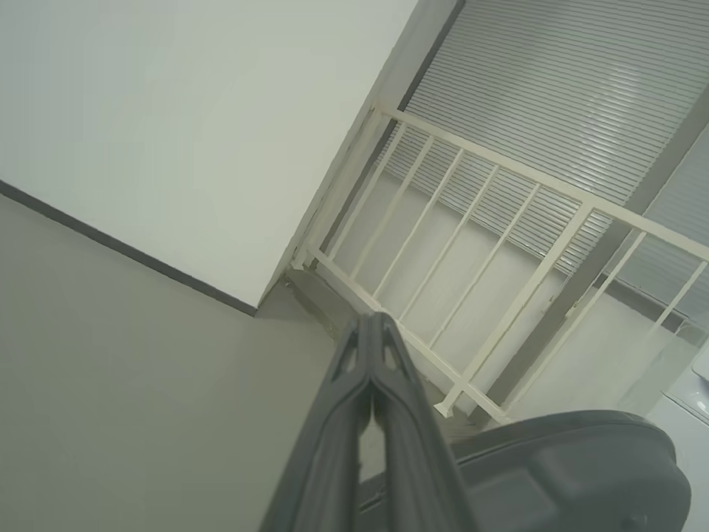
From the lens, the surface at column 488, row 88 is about 4.3 feet away.
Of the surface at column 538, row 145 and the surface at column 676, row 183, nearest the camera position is the surface at column 676, row 183.
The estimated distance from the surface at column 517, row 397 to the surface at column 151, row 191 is 4.8 feet.
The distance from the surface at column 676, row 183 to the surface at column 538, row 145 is 1.4 feet.
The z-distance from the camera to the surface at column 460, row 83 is 4.5 feet.
